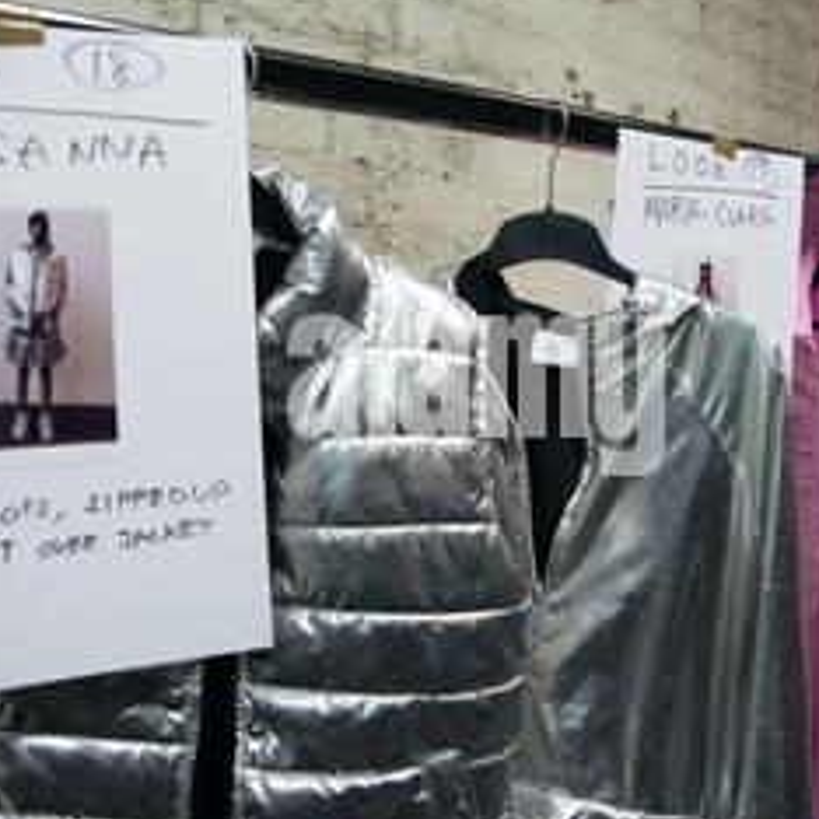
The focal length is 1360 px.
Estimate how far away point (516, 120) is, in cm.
80.2
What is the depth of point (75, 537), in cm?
59.8
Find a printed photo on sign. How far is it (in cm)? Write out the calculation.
Location: (29, 327)
Edge pixels: (22, 208), (22, 463)
Span in pixels = 463 - 208 = 255 px
True span ≈ 10.9 cm
Depth = focal length · true span / span in pixels = 1360 · 10.9 / 255 = 58.1 cm
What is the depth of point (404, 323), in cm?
70.0
